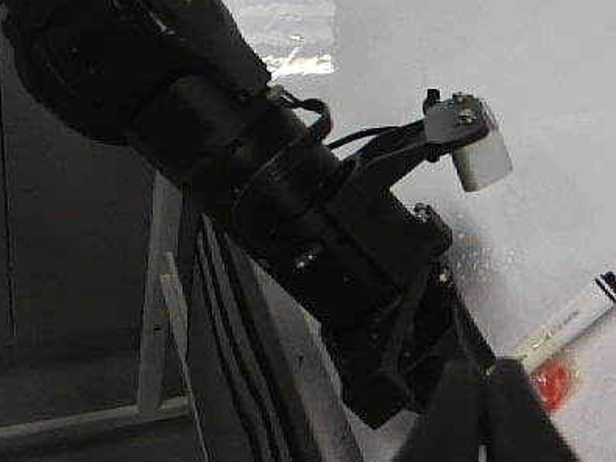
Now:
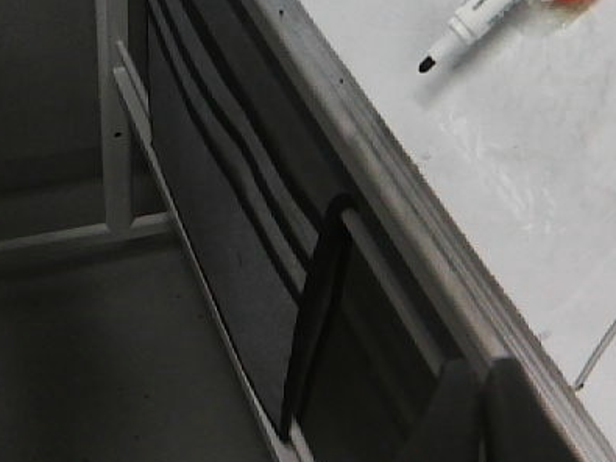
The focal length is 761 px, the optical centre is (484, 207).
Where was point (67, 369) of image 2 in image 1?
out of view
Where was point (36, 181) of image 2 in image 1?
[77, 361]
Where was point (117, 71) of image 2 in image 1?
[163, 276]
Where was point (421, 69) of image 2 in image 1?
hidden
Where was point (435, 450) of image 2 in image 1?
on the gripper
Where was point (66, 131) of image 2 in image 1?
[111, 319]
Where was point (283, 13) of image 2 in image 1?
[301, 359]
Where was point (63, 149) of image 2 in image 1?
[106, 334]
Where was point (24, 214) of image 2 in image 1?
[61, 391]
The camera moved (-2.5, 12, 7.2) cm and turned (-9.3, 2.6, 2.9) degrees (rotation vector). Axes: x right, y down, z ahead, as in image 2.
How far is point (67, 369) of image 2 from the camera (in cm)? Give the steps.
Same point in image 1: out of view, so can't triangulate
Depth by eye ≈ 111.3 cm
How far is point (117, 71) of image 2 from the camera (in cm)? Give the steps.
Same point in image 1: (163, 276)
Lens distortion: small
Without the rotation = (163, 276) rotated by (9.3, -2.6, -2.9) degrees = (123, 170)
Shift in y = 170 - 71 = 99 px
Pixels from centre = 170 - 207 = -37 px
Depth = (focal length × move down - pixels from centre × move ahead) / shift = (761 × 12 - (-37) × 7.2) / 99 = (9132 - (-266.4)) / 99 = 9398.4 / 99 = 94.9 cm
